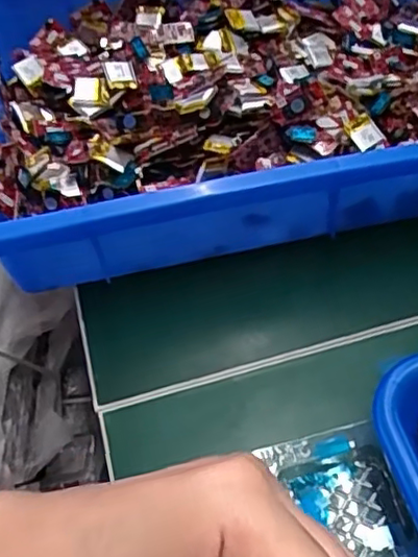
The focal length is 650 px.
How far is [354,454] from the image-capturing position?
0.280 m

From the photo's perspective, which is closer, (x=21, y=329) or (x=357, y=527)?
(x=357, y=527)

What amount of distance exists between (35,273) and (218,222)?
0.094 metres

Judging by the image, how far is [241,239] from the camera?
34.6cm

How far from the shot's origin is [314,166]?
12.19 inches

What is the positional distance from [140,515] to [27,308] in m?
0.760

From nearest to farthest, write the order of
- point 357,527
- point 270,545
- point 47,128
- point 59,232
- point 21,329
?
point 270,545
point 357,527
point 59,232
point 47,128
point 21,329

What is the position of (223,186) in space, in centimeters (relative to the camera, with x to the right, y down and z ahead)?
(0.7, -4.3, 30.4)

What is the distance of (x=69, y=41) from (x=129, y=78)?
0.251ft

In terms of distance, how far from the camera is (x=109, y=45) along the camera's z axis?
1.489ft

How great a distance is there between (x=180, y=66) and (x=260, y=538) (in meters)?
0.331

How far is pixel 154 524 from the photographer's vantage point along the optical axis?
0.172m

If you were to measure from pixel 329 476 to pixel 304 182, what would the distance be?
5.38 inches

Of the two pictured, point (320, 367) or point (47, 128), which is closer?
point (320, 367)

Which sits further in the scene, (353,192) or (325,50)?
(325,50)

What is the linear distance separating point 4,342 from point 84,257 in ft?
1.848

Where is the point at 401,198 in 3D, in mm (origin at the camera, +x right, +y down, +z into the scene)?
(105, -43, 346)

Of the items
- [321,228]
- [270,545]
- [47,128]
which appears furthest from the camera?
[47,128]

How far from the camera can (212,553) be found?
16.9 cm

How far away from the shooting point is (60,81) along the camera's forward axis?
0.437 m

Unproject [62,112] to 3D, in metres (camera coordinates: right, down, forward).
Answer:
(-0.093, -0.106, 0.435)

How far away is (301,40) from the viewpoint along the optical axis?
449 millimetres

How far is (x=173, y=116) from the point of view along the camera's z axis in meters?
0.386
